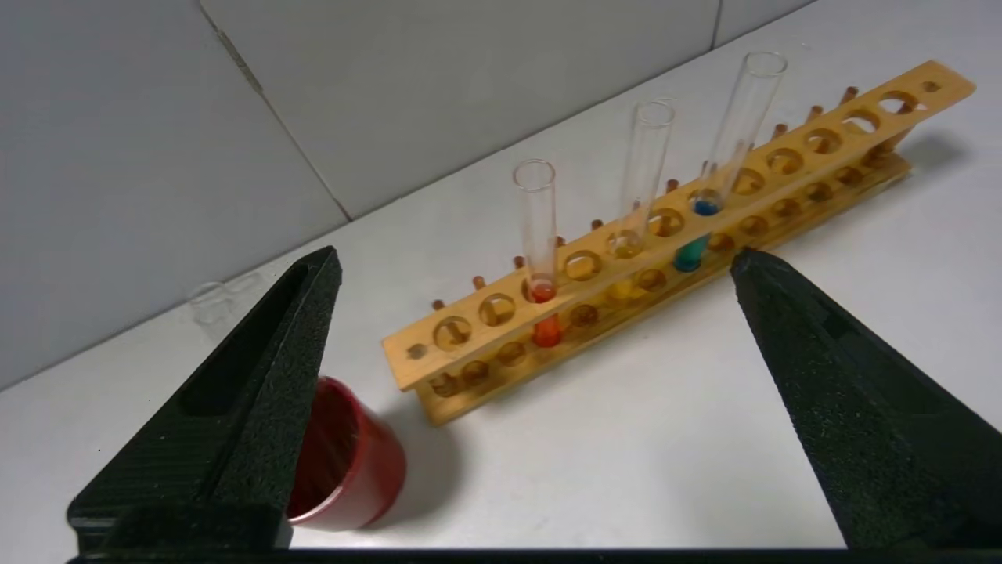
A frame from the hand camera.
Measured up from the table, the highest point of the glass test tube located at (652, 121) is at 18.6 centimetres.
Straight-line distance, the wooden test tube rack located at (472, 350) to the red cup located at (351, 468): 9.1 centimetres.
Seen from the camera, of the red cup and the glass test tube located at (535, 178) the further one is the red cup.
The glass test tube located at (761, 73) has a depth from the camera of 22.5 centimetres.
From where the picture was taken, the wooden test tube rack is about 29.2 centimetres away.
